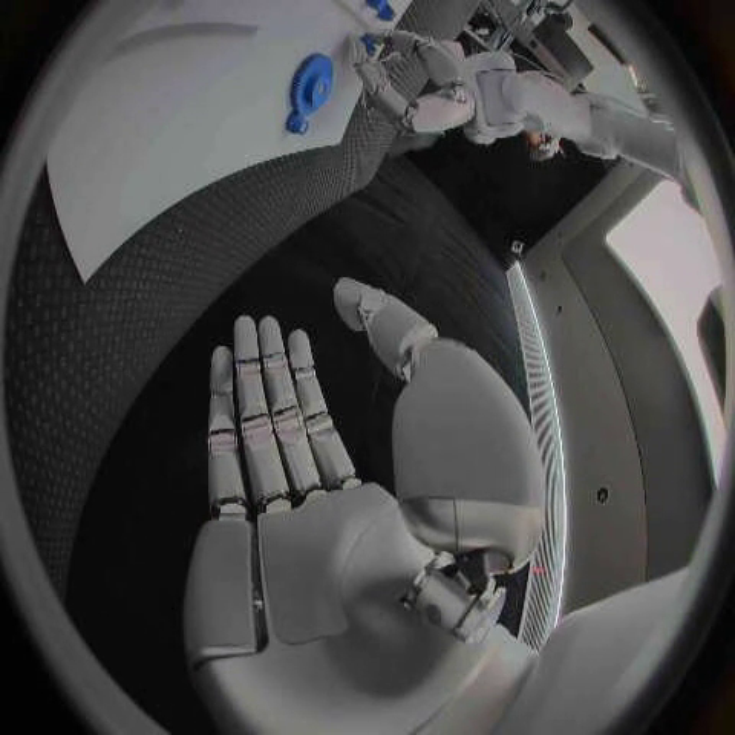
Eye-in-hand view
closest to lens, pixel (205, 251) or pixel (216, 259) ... Pixel (205, 251)
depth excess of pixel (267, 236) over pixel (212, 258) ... 10 cm
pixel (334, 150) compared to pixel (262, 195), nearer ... Pixel (262, 195)
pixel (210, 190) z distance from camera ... 14 cm
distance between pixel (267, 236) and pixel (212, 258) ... 12 cm
